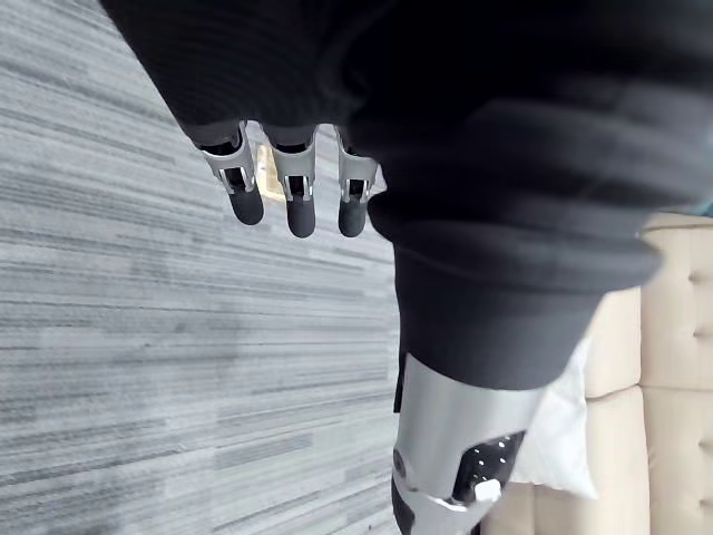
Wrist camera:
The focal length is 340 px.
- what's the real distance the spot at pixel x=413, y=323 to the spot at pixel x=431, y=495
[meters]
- Estimated: 0.047 meters.
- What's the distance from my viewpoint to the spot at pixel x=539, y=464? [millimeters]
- Roughly 1119 millimeters.
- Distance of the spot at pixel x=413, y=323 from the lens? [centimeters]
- Looks like 6.7 centimeters.
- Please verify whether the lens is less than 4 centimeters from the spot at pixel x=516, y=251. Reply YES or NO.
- NO
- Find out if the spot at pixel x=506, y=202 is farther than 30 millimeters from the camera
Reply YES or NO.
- YES
